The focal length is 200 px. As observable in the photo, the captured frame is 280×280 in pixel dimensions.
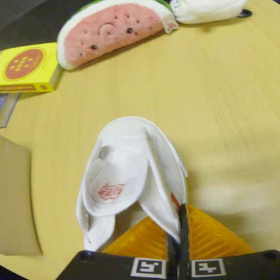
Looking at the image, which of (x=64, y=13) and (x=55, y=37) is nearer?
(x=64, y=13)

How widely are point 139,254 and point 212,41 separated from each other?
439 millimetres

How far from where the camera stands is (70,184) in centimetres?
31.9

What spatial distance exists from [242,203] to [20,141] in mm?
476

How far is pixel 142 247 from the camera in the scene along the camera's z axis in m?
0.094

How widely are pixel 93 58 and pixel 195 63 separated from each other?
251 mm

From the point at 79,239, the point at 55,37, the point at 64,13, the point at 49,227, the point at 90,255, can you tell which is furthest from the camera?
the point at 55,37

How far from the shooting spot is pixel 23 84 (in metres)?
0.439

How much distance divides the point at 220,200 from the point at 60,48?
1.555 ft

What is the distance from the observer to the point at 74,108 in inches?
16.08

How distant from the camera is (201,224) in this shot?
0.112m

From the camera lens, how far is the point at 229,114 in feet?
0.884

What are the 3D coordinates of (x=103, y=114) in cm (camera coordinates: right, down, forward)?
(-6.8, -5.2, 36.7)

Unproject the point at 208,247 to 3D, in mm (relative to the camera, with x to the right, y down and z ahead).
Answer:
(31, 65, 86)

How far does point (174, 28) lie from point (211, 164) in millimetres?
374

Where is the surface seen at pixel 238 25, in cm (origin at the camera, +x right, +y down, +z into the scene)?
(22.3, -31.2, 36.1)

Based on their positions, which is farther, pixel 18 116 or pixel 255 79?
pixel 18 116

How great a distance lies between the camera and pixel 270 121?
0.771ft

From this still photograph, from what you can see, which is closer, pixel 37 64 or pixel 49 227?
pixel 49 227

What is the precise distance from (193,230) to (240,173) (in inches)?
5.73

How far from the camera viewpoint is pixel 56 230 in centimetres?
28.3

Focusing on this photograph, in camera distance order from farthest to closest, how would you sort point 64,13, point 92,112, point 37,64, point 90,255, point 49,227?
1. point 64,13
2. point 37,64
3. point 92,112
4. point 49,227
5. point 90,255

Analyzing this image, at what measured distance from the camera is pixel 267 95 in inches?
10.10
